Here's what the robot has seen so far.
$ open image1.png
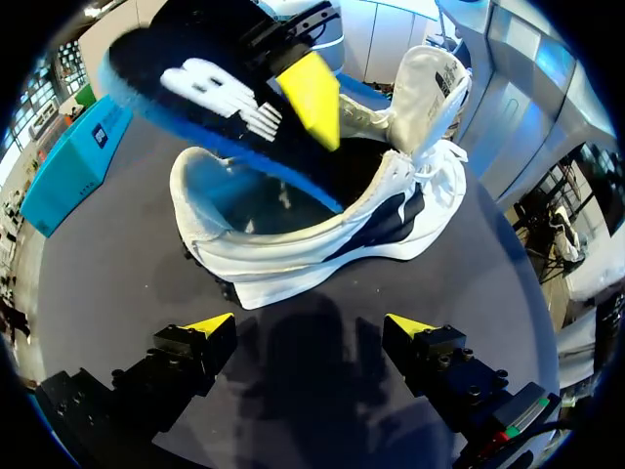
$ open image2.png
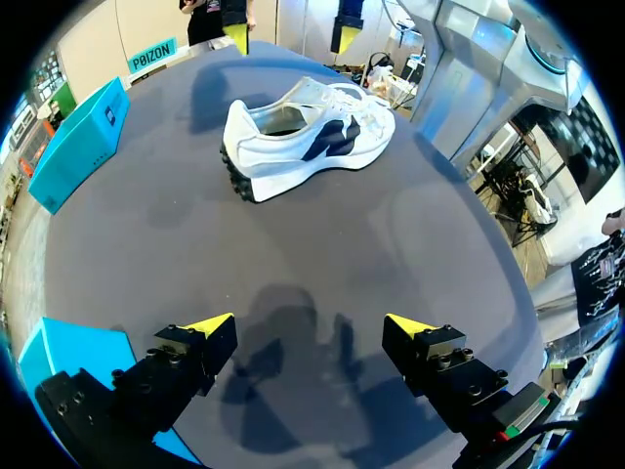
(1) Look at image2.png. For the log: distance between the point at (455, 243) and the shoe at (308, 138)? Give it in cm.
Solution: Close to 26.5 cm.
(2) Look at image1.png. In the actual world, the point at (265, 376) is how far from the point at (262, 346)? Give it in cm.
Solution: It's about 2.7 cm.
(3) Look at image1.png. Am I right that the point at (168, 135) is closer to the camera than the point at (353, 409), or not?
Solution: No
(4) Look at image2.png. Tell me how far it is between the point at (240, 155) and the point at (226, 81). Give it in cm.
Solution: About 43.3 cm apart.
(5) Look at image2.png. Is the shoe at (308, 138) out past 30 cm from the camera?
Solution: No
